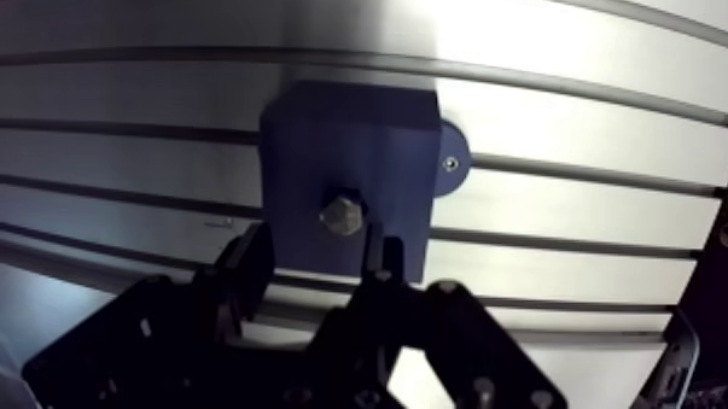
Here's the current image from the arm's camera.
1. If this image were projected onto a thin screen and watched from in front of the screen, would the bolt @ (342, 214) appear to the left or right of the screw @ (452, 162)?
left
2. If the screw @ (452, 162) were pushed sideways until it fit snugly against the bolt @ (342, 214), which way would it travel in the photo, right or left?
left
